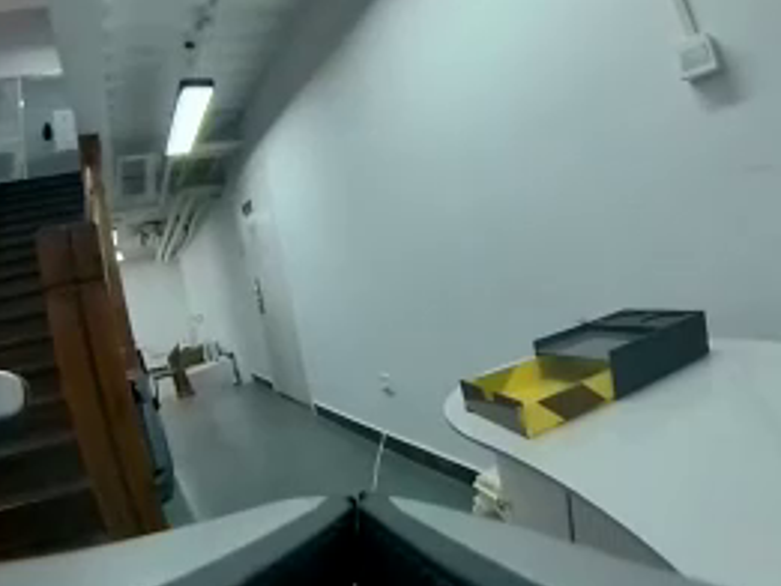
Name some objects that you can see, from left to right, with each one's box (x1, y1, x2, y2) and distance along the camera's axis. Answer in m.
fluorescent ceiling light: [165, 78, 215, 158], 2.604 m
black and yellow box: [461, 311, 709, 437], 0.711 m

